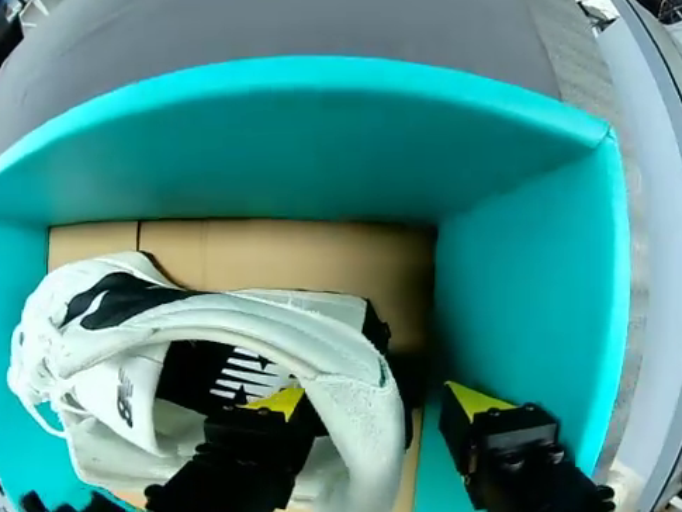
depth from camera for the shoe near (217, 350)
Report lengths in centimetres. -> 12.9 centimetres.
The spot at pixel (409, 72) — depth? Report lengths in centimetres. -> 4.5 centimetres.
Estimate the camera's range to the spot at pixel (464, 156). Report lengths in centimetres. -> 7.0 centimetres.
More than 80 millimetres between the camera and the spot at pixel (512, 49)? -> Yes.
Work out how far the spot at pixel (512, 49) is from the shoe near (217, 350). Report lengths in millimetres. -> 332 millimetres.
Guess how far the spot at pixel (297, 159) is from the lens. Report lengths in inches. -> 3.3 inches.
